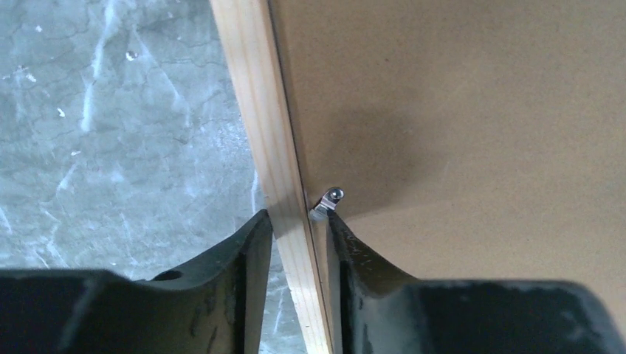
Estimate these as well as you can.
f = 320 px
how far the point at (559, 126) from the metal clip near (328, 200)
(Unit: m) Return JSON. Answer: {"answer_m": 0.09}
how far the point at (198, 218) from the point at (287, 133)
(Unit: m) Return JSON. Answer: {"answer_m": 0.08}
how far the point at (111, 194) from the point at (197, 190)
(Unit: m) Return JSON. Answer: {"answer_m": 0.05}
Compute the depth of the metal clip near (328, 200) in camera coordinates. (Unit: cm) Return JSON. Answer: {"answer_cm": 14}
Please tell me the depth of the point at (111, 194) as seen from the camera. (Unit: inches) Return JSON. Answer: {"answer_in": 6}
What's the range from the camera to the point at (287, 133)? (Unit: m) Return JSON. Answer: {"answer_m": 0.12}
